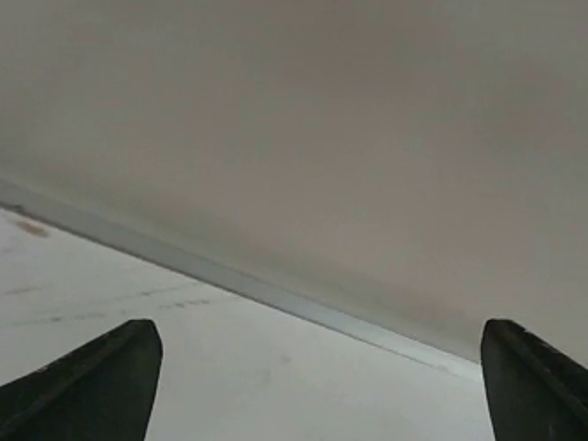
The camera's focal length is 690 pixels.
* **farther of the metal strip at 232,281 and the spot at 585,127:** metal strip at 232,281
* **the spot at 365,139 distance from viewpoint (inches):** 19.6
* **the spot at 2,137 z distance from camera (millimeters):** 614
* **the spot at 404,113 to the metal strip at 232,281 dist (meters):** 0.238
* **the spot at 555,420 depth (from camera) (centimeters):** 9.5
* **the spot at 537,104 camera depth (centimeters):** 43.8
